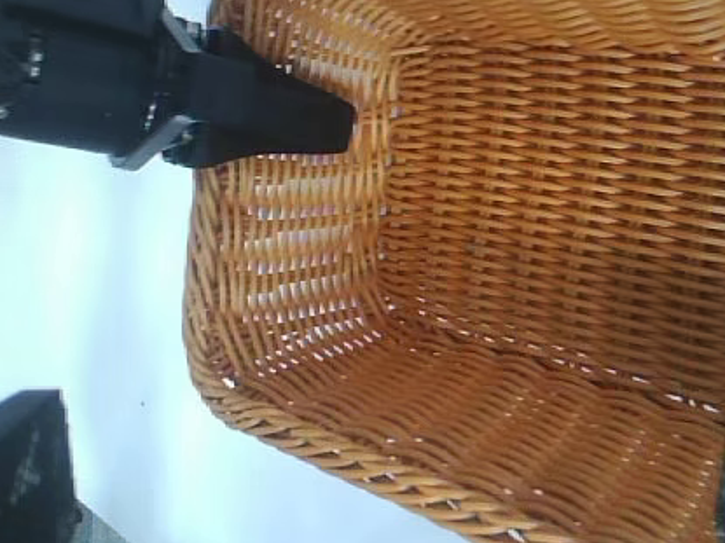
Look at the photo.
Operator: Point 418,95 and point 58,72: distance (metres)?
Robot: 0.144 metres.
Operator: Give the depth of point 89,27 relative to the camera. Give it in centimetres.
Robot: 29.1 centimetres.
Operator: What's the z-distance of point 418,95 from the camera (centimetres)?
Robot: 36.5 centimetres.
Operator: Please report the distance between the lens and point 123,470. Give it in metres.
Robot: 0.554 metres.
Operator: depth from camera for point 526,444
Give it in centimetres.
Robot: 29.2 centimetres.
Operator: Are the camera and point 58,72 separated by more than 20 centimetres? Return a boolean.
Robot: True
